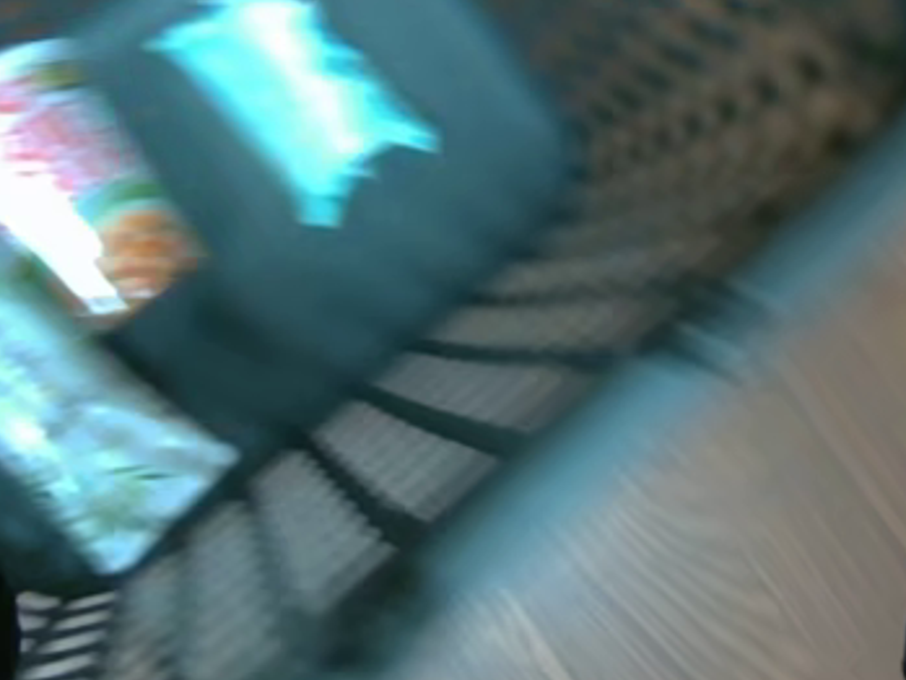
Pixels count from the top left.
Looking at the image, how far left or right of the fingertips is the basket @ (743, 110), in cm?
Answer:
right 10.7 cm
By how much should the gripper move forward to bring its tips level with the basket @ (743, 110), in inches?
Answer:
9.3 in
